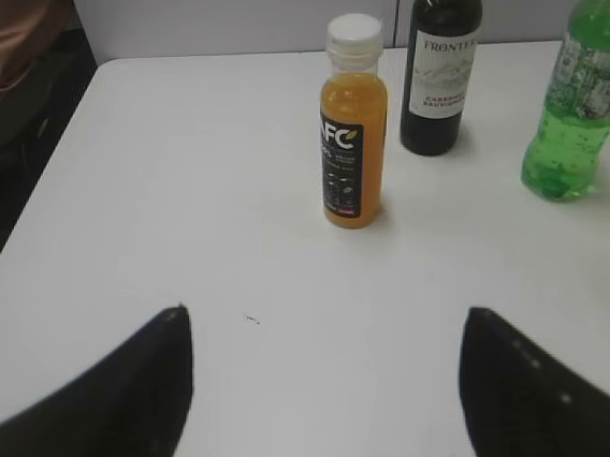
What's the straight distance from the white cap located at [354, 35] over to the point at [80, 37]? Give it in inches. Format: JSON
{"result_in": 21.1}
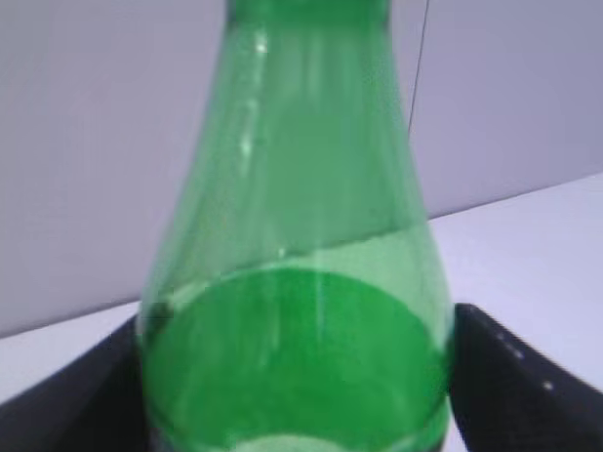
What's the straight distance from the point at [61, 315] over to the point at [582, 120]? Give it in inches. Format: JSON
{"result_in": 23.6}
